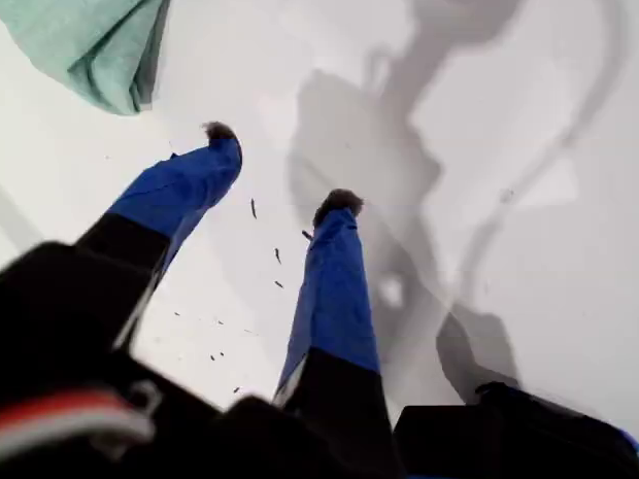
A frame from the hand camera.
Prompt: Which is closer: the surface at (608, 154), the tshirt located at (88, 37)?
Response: The surface at (608, 154).

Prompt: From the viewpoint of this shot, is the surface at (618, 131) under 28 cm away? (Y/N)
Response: Y.

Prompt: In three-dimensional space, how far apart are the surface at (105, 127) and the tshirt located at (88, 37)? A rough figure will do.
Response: 5 cm.

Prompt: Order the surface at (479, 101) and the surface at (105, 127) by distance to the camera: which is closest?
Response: The surface at (479, 101).

